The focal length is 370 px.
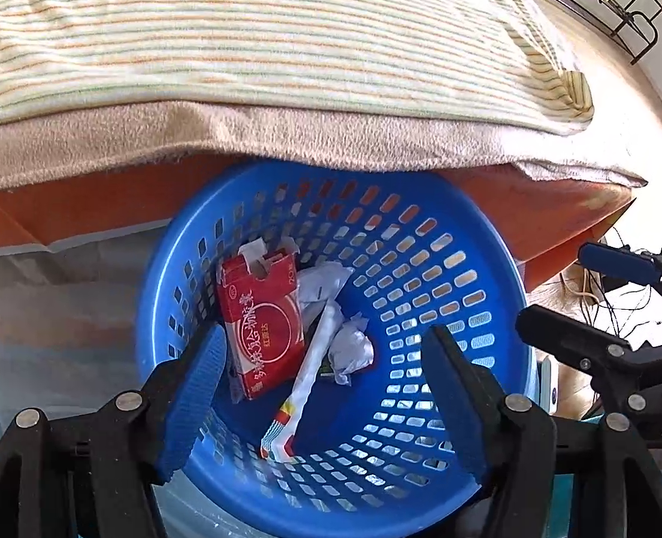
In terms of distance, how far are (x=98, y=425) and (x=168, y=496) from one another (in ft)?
1.226

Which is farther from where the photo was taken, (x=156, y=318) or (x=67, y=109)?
(x=156, y=318)

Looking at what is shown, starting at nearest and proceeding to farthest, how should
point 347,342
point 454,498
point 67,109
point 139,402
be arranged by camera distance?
1. point 139,402
2. point 67,109
3. point 454,498
4. point 347,342

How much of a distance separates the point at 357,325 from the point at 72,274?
0.342m

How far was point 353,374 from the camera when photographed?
0.421 metres

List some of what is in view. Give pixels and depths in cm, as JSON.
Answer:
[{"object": "blue basket", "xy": [440, 276], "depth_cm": 30.8}, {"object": "bed", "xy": [224, 12], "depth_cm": 16.4}]

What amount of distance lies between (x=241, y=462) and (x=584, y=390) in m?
0.682

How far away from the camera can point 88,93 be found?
12.0 centimetres

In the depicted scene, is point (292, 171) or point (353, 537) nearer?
point (353, 537)

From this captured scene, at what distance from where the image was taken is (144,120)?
0.435 feet

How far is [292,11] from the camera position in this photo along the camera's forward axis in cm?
18.1

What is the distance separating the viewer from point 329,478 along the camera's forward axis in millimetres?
261

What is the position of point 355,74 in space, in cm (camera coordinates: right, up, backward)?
(1.4, 10.4, -17.9)

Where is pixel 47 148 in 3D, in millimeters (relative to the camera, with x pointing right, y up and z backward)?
(-124, 49, -120)

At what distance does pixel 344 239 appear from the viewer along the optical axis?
0.349 m

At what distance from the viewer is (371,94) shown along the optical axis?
177 mm

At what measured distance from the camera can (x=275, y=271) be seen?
319 millimetres

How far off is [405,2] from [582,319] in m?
0.691
